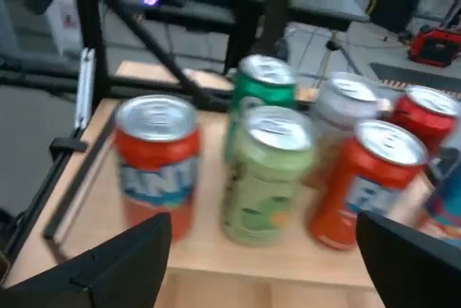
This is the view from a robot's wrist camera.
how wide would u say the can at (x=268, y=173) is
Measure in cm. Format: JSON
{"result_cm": 5.7}
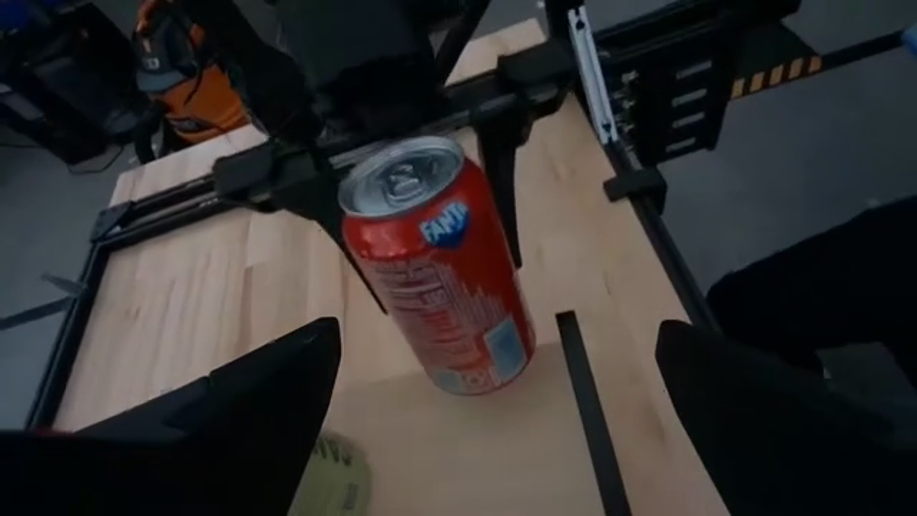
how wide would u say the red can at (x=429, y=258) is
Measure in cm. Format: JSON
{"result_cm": 6.1}
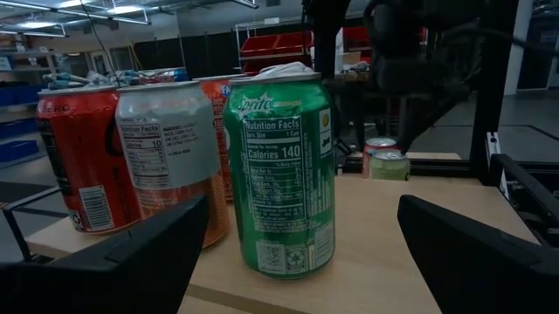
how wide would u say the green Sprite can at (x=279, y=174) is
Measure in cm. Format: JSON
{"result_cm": 6.0}
